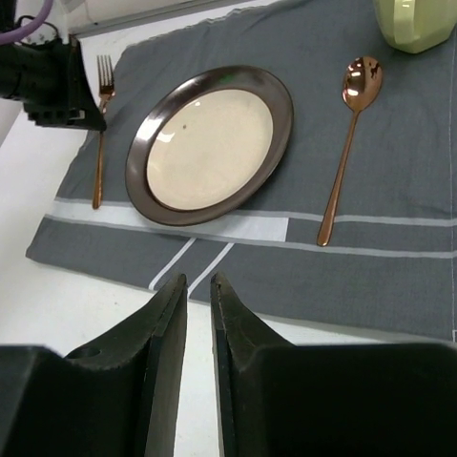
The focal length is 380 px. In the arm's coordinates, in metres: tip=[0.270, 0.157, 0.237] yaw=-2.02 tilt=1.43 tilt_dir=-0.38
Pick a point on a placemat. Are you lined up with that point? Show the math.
Placemat: at (399, 266)
Where the gripper would land, going straight down: (325, 370)
Error right in the picture ≈ 0.075 m
Error up in the picture ≈ 0.073 m
Picture right, in the arm's axes = (cos(yaw), sin(yaw)) = (cos(-2.02), sin(-2.02)) = (-0.434, -0.901)
Picture up, in the arm's axes = (-sin(yaw), cos(yaw)) = (0.901, -0.434)
Move = error right × picture right + error up × picture up = 0.075 × (-0.434, -0.901) + 0.073 × (0.901, -0.434) = (0.033, -0.099) m
New position = tip + move = (0.270, 0.157) + (0.033, -0.099) = (0.303, 0.058) m
Distance to move = √(0.033² + (-0.099)²) = 0.104 m
Lined up (within 0.02 m)? 0.104 ≥ 0.02, so no
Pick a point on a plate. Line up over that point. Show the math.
Plate: at (213, 140)
Where the gripper would land, going straight down: (325, 370)
Error right in the picture ≈ -0.088 m
Error up in the picture ≈ 0.274 m
Picture right, in the arm's axes = (cos(yaw), sin(yaw)) = (cos(-2.02), sin(-2.02)) = (-0.434, -0.901)
Picture up, in the arm's axes = (-sin(yaw), cos(yaw)) = (0.901, -0.434)
Move = error right × picture right + error up × picture up = -0.088 × (-0.434, -0.901) + 0.274 × (0.901, -0.434) = (0.285, -0.040) m
New position = tip + move = (0.270, 0.157) + (0.285, -0.040) = (0.555, 0.117) m
Distance to move = √(0.285² + (-0.040)²) = 0.288 m
Lined up to begin with (within 0.02 m)? 0.288 ≥ 0.02, so no
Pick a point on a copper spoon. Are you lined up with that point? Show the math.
Copper spoon: at (363, 75)
Where the gripper would land, going straight down: (325, 370)
Error right in the picture ≈ 0.093 m
Error up in the picture ≈ 0.273 m
Picture right, in the arm's axes = (cos(yaw), sin(yaw)) = (cos(-2.02), sin(-2.02)) = (-0.434, -0.901)
Picture up, in the arm's axes = (-sin(yaw), cos(yaw)) = (0.901, -0.434)
Move = error right × picture right + error up × picture up = 0.093 × (-0.434, -0.901) + 0.273 × (0.901, -0.434) = (0.206, -0.202) m
New position = tip + move = (0.270, 0.157) + (0.206, -0.202) = (0.476, -0.045) m
Distance to move = √(0.206² + (-0.202)²) = 0.289 m
Lined up (within 0.02 m)? 0.289 ≥ 0.02, so no
